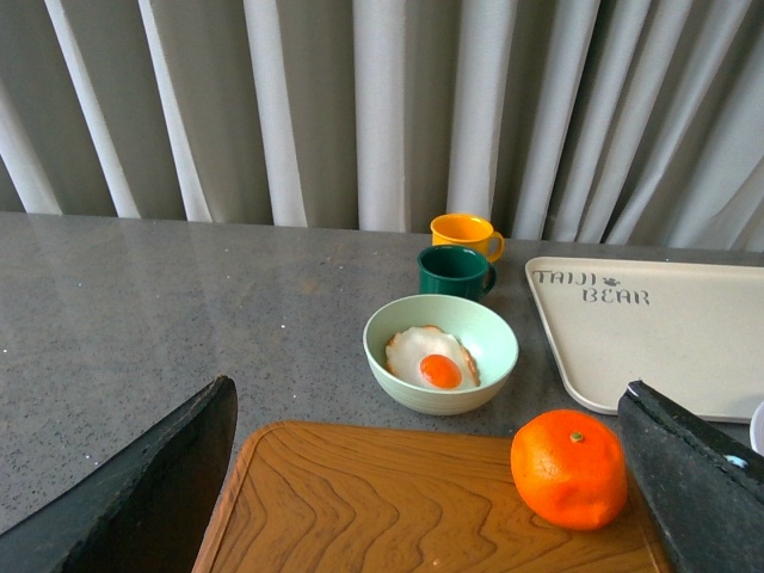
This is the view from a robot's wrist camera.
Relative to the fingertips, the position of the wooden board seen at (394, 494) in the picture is lower.
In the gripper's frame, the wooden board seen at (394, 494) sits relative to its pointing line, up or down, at 213 mm down.
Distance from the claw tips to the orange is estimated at 226 mm.
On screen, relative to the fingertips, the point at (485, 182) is higher.
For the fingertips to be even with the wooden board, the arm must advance 135 mm.
